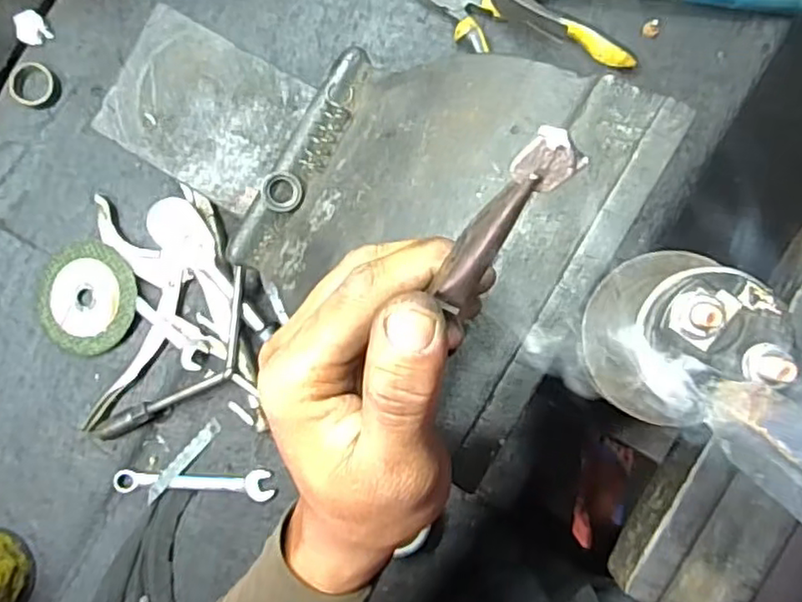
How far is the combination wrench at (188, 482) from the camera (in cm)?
58.5
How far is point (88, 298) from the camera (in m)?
0.583
